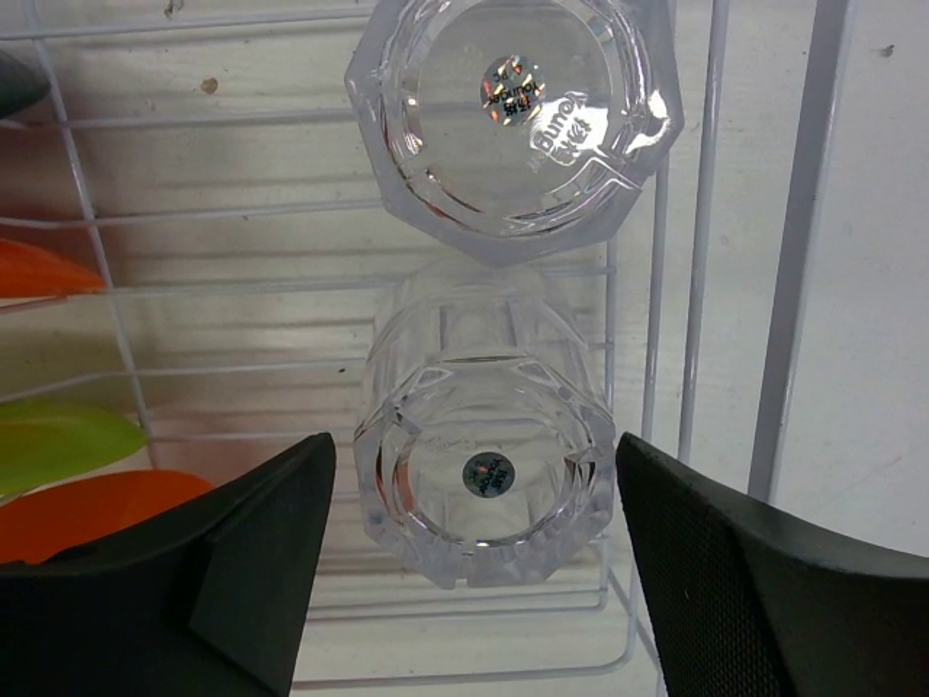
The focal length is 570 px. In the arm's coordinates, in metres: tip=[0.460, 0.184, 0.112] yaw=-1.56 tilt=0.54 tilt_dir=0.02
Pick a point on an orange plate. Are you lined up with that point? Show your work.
Orange plate: at (55, 519)
Where the gripper would land: (470, 426)
Gap right in the picture ≈ -0.133 m
Gap up in the picture ≈ -0.042 m
Picture right, in the arm's axes = (cos(yaw), sin(yaw)) = (cos(-1.56), sin(-1.56)) = (0.011, -1.000)
Picture up, in the arm's axes = (-sin(yaw), cos(yaw)) = (1.000, 0.011)
Move = gap right × picture right + gap up × picture up = -0.133 × (0.011, -1.000) + (-0.042) × (1.000, 0.011) = (-0.043, 0.133) m
Target = tip + move = (0.460, 0.184) + (-0.043, 0.133) = (0.417, 0.317) m
Length of the move = √((-0.043)² + 0.133²) = 0.140 m
Lined up (within 0.02 m)? 0.140 ≥ 0.02, so no
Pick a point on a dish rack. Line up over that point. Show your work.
Dish rack: at (192, 151)
Where the gripper would land: (470, 426)
Gap right in the picture ≈ -0.108 m
Gap up in the picture ≈ 0.069 m
Picture right, in the arm's axes = (cos(yaw), sin(yaw)) = (cos(-1.56), sin(-1.56)) = (0.011, -1.000)
Picture up, in the arm's axes = (-sin(yaw), cos(yaw)) = (1.000, 0.011)
Move = gap right × picture right + gap up × picture up = -0.108 × (0.011, -1.000) + 0.069 × (1.000, 0.011) = (0.068, 0.109) m
Target = tip + move = (0.460, 0.184) + (0.068, 0.109) = (0.528, 0.293) m
Length of the move = √(0.068² + 0.109²) = 0.128 m
Lined up to begin with (within 0.02 m)? 0.128 ≥ 0.02, so no
